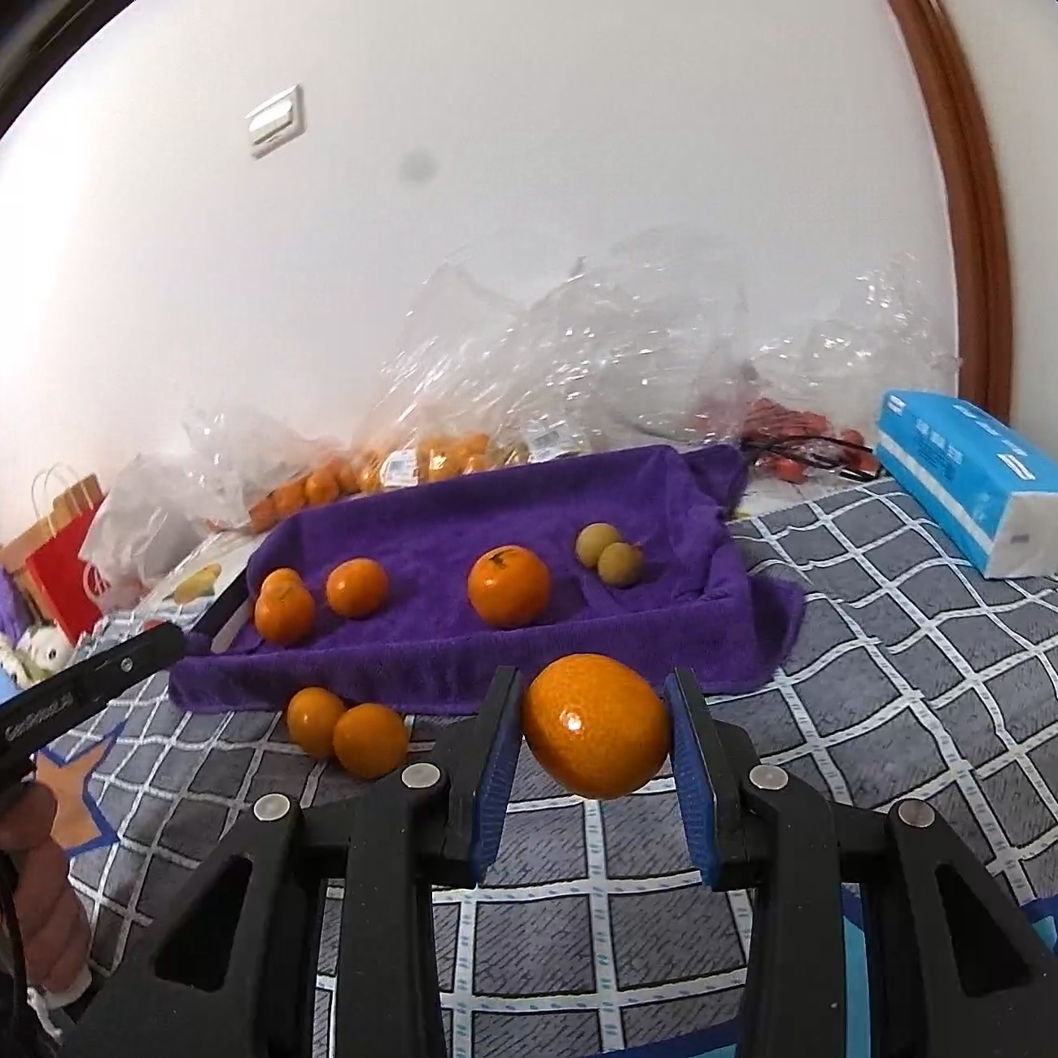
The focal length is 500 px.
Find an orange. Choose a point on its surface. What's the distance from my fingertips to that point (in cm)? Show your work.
Where the fingertips would meet: pixel (599, 693), depth ≈ 12.9 cm
Orange: pixel (596, 725), depth ≈ 9.9 cm
Forward = object depth - fingertip depth = 9.9 - 12.9 = -3.0 cm
Right of the fingertips ≈ -0.1 cm
Down from the fingertips ≈ -0.2 cm
Distance = √(forward² + right² + down²) = √((-3.0)² + (-0.1)² + (-0.2)²) = 3.0 cm
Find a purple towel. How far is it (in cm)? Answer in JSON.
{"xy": [424, 655], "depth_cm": 20.3}
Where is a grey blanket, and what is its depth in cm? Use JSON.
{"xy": [958, 696], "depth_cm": 15.6}
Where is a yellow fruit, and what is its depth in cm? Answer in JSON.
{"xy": [601, 534], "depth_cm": 28.7}
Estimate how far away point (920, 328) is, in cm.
34.7
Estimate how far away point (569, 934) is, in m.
0.12
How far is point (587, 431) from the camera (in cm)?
39.7
